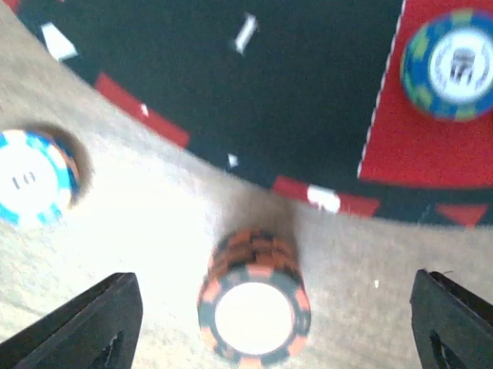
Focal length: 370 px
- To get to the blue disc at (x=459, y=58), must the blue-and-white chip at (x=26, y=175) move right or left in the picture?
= right
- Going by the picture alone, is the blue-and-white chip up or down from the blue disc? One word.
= down
